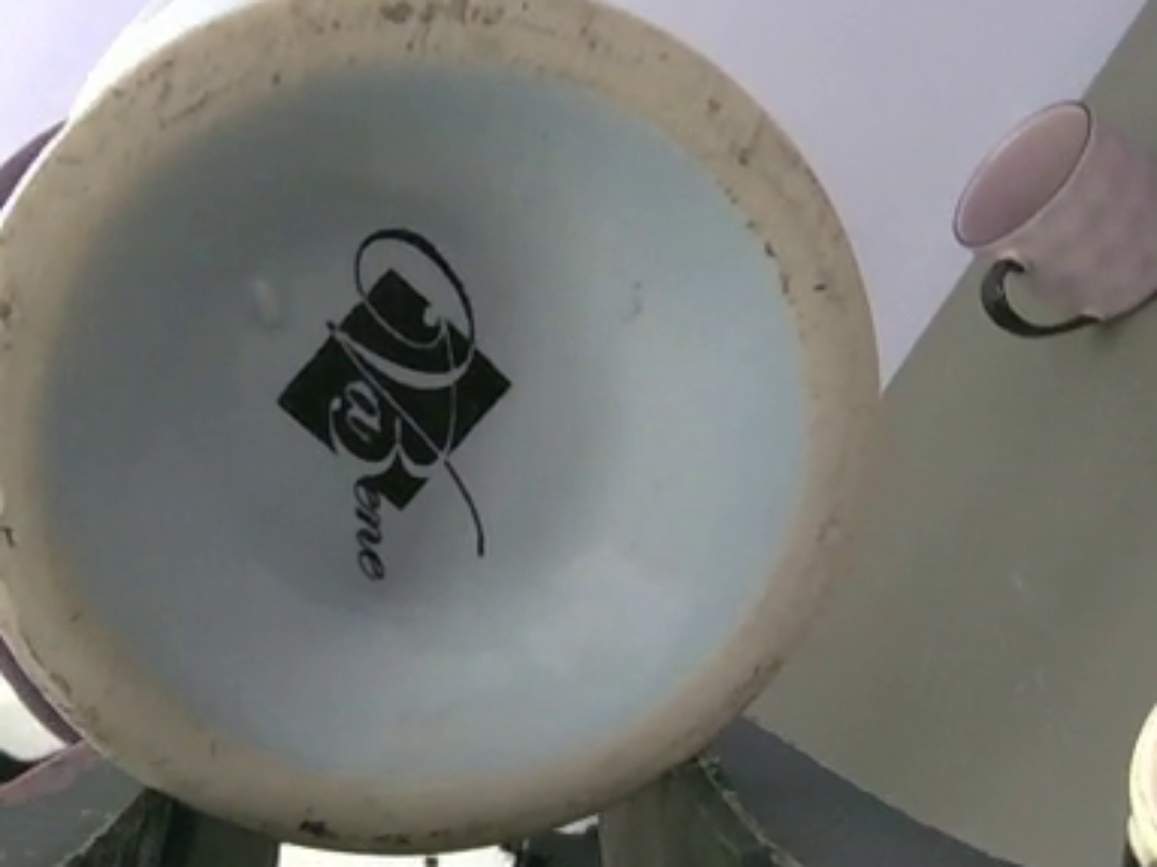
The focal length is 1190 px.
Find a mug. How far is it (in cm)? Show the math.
Location: (1073, 209)
Opposite edges: (985, 311), (1143, 153)
Size in the image = sqrt((1143 - 985)**2 + (311 - 153)**2) = 223 px
Real size ~ 10.9 cm
Distance = focal length * real size / size in the image = 1190 * 10.9 / 223 = 58.2 cm
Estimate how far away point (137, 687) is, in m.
0.086
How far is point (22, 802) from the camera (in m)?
0.085
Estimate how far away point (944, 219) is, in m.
0.829
